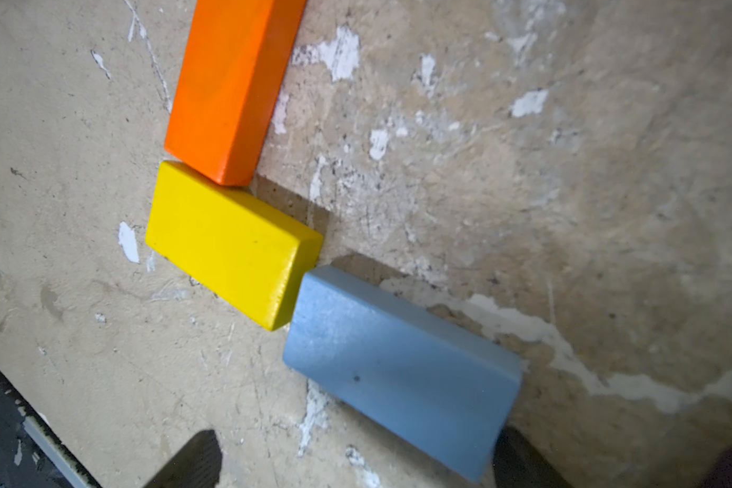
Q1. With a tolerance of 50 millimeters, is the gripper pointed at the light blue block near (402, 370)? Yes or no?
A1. Yes

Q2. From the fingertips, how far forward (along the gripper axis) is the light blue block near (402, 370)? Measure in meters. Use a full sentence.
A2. The fingertips would come level with the light blue block near (402, 370) after a forward move of 0.006 meters.

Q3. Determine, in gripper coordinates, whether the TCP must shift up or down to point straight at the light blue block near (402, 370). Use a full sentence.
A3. In the gripper frame, the vertical direction toward the light blue block near (402, 370) is up.

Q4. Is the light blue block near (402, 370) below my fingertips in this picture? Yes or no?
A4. No.

